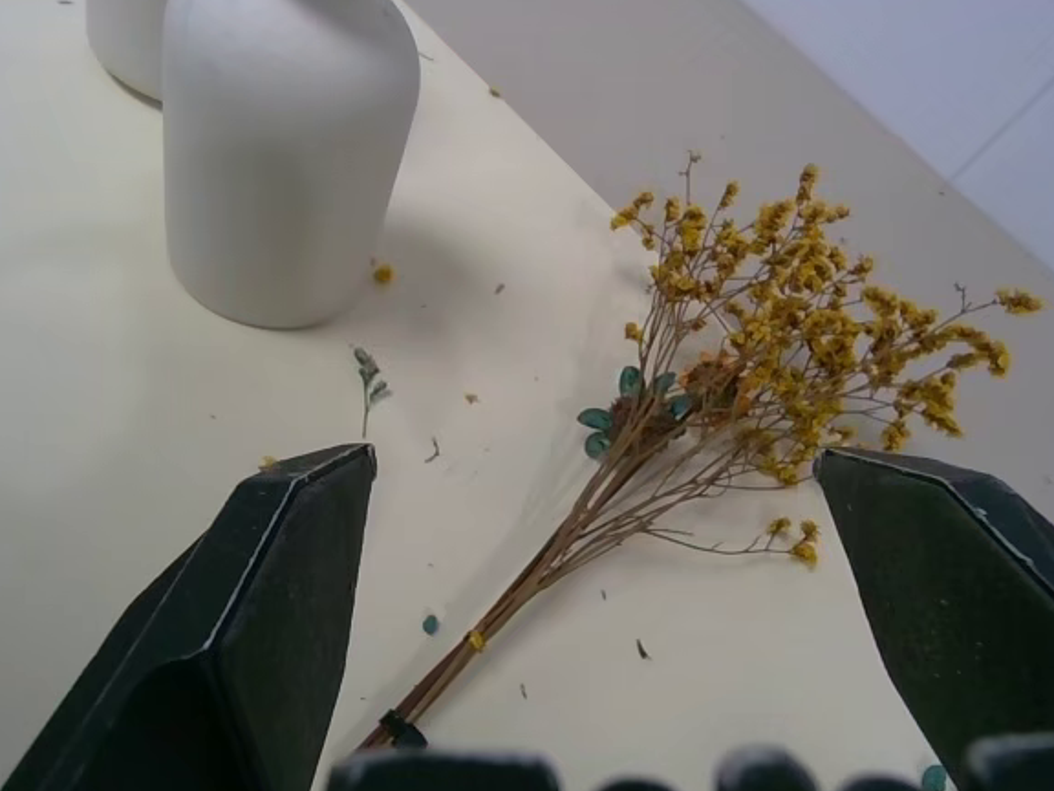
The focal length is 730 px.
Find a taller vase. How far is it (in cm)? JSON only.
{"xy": [291, 68], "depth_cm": 20.1}
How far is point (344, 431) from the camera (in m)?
0.270
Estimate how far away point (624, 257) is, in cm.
40.7
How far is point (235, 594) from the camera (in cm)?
6.3
